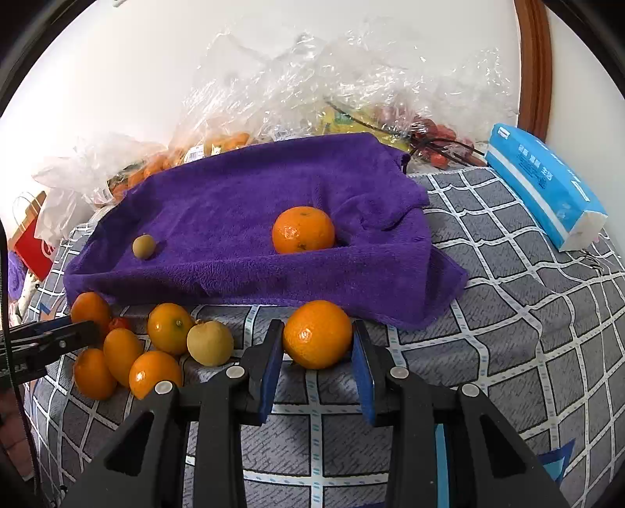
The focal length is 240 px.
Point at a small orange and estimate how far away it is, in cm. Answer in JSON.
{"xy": [317, 332], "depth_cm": 10.2}
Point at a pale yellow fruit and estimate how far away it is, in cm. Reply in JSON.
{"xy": [209, 341], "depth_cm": 11.8}
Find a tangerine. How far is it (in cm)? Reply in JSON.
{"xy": [152, 367], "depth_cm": 10.2}
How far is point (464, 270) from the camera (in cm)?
14.2
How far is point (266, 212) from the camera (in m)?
0.219
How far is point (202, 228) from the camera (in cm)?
21.9
